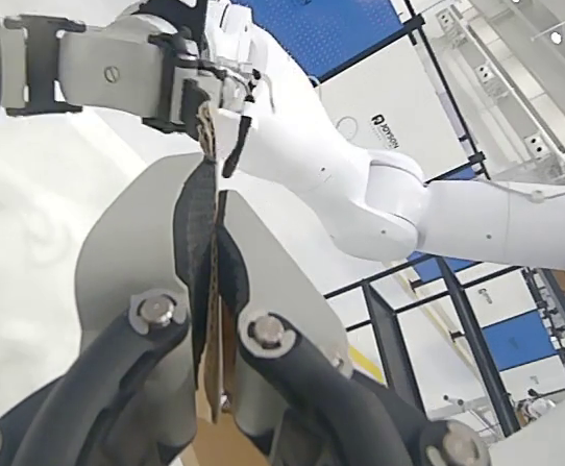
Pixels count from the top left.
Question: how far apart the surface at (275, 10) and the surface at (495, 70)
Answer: approximately 366.3cm

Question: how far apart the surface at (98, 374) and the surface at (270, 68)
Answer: approximately 34.3cm

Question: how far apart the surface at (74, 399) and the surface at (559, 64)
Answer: approximately 653.8cm

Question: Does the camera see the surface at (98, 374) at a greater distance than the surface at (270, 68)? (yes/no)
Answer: no

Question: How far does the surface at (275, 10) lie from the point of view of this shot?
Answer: approximately 291.7cm

